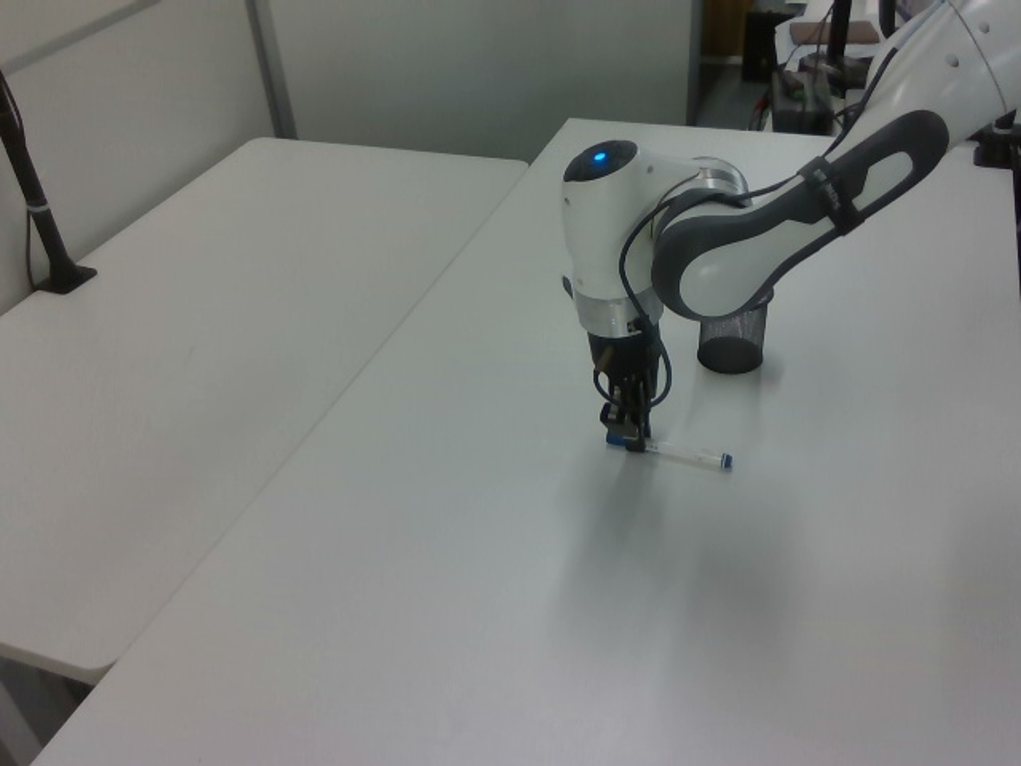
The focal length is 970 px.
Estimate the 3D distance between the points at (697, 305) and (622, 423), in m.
0.211
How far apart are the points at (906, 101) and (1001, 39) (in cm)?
8.2
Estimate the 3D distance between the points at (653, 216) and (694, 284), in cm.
11.6
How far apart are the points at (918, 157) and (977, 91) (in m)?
0.069
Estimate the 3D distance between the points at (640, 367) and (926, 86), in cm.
36.9
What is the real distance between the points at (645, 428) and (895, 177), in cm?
41.5
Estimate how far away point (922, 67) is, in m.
0.774
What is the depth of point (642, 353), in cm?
98.4
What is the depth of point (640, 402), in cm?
103.5
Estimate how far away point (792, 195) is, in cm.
79.1
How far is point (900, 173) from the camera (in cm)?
78.0
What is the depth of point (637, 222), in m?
0.888
